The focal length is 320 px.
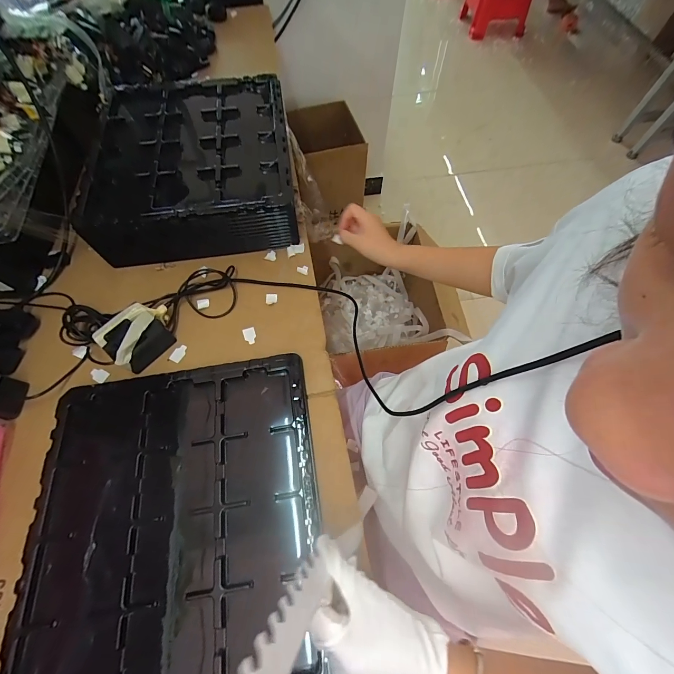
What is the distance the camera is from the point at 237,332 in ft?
1.635

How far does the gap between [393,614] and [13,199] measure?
70.3cm

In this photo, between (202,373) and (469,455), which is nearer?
(469,455)

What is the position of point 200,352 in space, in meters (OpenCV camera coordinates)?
(-0.210, 0.024, 0.484)

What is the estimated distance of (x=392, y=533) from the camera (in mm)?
450

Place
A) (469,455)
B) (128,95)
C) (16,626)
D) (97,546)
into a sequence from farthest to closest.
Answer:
(128,95) > (97,546) > (16,626) > (469,455)

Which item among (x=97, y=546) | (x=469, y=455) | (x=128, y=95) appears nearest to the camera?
(x=469, y=455)

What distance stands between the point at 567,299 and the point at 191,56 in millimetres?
1034

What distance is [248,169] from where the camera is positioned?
62.2cm

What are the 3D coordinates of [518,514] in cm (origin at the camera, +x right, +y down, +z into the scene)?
(13.4, 13.1, 23.2)

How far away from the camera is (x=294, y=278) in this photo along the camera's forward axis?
0.537 m

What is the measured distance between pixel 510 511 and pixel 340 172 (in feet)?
3.918

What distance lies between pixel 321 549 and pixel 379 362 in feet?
1.728

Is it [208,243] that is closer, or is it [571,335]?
[571,335]

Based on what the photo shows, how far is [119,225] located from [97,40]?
64.5cm

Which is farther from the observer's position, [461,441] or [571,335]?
[461,441]

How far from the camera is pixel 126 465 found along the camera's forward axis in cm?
54.8

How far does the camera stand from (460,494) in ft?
0.987

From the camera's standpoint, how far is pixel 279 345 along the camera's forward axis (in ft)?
1.631

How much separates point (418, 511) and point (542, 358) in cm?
25.5

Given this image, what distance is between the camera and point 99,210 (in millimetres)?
468

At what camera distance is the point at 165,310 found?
48.6 cm

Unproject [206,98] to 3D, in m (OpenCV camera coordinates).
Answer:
(-0.258, -0.474, 0.626)
